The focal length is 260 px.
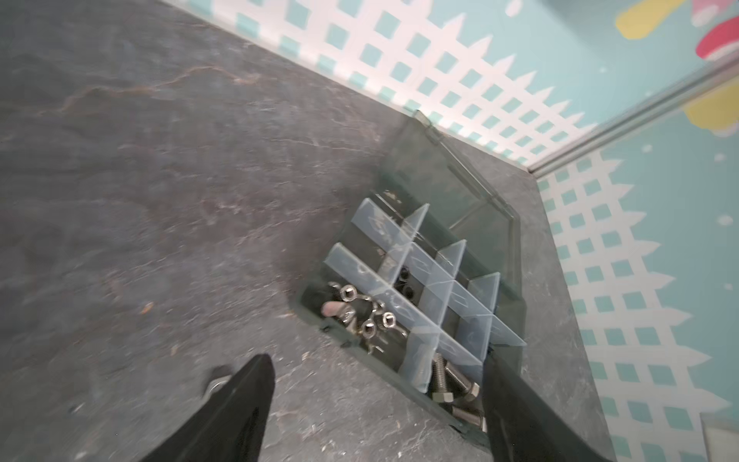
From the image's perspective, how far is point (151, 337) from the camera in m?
0.211

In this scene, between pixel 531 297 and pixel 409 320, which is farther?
pixel 531 297

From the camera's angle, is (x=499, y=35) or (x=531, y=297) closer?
(x=499, y=35)

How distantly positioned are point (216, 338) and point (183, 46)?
31.6cm

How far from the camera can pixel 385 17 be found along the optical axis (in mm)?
378

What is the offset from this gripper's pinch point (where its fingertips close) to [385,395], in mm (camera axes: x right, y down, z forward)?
(13, 129, 195)

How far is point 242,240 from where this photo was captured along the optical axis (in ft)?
0.884

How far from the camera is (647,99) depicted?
52.0 centimetres

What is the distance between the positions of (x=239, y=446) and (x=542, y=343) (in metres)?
0.531

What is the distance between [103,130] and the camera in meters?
0.241

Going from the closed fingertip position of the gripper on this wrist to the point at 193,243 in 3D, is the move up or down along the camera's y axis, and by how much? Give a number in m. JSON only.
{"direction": "up", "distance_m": 0.033}

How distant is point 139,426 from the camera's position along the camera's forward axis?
192 millimetres

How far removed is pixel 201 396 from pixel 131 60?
32.3 centimetres

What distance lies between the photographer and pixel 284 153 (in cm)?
32.8

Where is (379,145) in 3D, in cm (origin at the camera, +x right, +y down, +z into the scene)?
(0.8, -11.9, 42.0)

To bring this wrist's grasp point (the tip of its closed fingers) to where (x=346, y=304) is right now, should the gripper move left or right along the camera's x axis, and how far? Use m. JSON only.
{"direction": "left", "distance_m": 0.029}

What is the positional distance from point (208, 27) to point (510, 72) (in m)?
0.478

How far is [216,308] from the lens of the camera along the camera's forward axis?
0.784ft

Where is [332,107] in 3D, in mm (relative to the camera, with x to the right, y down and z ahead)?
(-64, -166, 395)

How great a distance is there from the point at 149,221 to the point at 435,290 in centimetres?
31.2

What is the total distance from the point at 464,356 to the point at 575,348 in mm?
369

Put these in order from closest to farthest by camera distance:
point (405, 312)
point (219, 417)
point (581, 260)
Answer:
point (219, 417) < point (405, 312) < point (581, 260)

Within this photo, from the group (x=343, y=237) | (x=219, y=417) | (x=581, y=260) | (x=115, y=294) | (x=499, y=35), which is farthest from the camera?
(x=581, y=260)

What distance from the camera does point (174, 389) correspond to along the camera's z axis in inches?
8.17

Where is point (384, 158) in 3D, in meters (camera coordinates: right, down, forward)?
(0.016, -0.099, 0.417)

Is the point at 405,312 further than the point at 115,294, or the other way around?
the point at 405,312

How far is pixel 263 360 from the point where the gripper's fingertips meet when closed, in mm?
40
